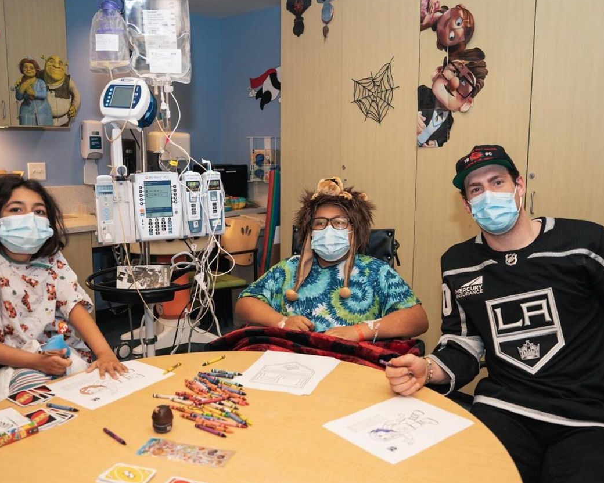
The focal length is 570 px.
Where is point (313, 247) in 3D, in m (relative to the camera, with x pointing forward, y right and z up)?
(2.24, 0.04, -0.02)

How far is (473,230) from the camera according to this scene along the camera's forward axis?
3.14 meters

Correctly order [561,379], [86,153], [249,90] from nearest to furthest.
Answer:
1. [561,379]
2. [86,153]
3. [249,90]

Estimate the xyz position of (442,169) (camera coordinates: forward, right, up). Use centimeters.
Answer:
(322, 78, 40)

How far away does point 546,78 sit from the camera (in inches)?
110

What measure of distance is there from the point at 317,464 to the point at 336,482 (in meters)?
0.07

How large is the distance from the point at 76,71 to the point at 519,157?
3.28 m

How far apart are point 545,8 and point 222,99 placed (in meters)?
3.25

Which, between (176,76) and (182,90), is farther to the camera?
(182,90)

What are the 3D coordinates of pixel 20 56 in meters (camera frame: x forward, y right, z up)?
(3.72, -1.85, 1.21)

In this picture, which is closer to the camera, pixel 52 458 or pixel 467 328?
pixel 52 458

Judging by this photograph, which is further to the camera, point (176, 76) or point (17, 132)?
point (17, 132)

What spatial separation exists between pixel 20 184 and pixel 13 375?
2.11 feet

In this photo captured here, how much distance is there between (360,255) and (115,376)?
3.55 feet

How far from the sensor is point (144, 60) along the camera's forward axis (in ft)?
7.66

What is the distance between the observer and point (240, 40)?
518 centimetres

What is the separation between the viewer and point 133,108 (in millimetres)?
2127

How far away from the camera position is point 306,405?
1.40 m

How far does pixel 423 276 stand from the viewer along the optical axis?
338cm

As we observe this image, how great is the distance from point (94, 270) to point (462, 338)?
11.0 ft

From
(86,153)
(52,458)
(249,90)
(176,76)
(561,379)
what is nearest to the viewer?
(52,458)

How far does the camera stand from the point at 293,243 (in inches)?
99.9

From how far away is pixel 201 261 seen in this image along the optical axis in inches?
98.0
